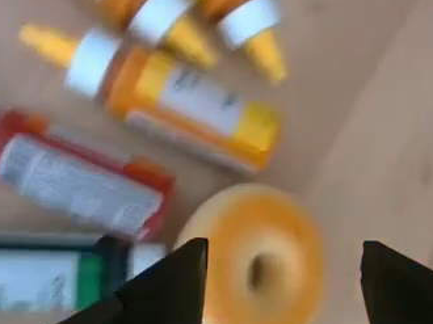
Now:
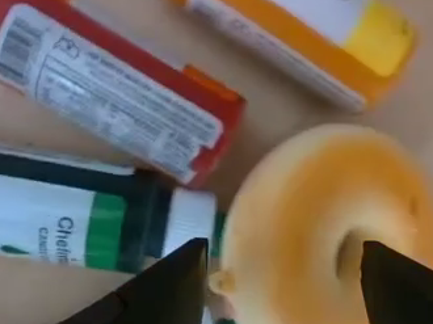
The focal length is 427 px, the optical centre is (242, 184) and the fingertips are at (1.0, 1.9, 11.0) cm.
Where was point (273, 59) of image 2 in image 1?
[189, 150]
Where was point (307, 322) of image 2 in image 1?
[235, 320]
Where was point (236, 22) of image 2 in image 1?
[162, 130]
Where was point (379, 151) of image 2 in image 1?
[268, 201]
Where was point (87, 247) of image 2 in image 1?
[76, 295]
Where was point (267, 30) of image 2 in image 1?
[182, 133]
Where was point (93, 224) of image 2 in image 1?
[79, 278]
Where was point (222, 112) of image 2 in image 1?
[160, 187]
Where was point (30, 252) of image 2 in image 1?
[34, 304]
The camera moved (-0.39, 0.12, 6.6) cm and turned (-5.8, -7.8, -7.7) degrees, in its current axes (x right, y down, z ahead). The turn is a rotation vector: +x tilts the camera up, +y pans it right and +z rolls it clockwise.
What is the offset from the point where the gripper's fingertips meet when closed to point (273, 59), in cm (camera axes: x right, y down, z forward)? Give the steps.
Match in image 1: (189, 150)
Lens distortion: small
Corrected for the turn = (189, 150) rotated by (5.8, 7.8, 7.7) degrees = (255, 103)
Parallax in y = 103 - 59 = 44 px
Pixels from centre = 103 - 184 = -81 px
Depth = (focal length * move down - pixels from centre * move ahead) / parallax = (427 * 0.12 - (-81) * 6.6) / 44 = (51.24 - (-534.6)) / 44 = 585.84 / 44 = 13.3 cm
Right of the camera = (x - centre x) * depth / focal length = (273 - 242) * 13.3 / 427 = 1.0 cm
Down from the camera = (y - centre y) * depth / focal length = (59 - 184) * 13.3 / 427 = -3.9 cm
Offset = (right, down, depth) - fingertips = (1.0, -3.9, 13.3) - (1.0, 1.9, 11.0) = (0.0, -5.8, 2.3) cm
Between the fingers? no
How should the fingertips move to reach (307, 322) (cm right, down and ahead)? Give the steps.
Match in image 1: (235, 320)
Lens distortion: small
Corrected for the turn = (235, 320) rotated by (5.8, 7.8, 7.7) degrees = (278, 276)
Parallax in y = 276 - 322 = -46 px
Pixels from centre = 276 - 184 = 92 px
Depth = (focal length * move down - pixels from centre * move ahead) / parallax = (427 * 0.12 - 92 * 6.6) / (-46) = (51.24 - 607.2) / (-46) = -555.96 / (-46) = 12.1 cm
Right of the camera = (x - centre x) * depth / focal length = (307 - 242) * 12.1 / 427 = 1.8 cm
Down from the camera = (y - centre y) * depth / focal length = (322 - 184) * 12.1 / 427 = 3.9 cm
Offset = (right, down, depth) - fingertips = (1.8, 3.9, 12.1) - (1.0, 1.9, 11.0) = (0.8, 2.0, 1.1) cm
Between the fingers? no
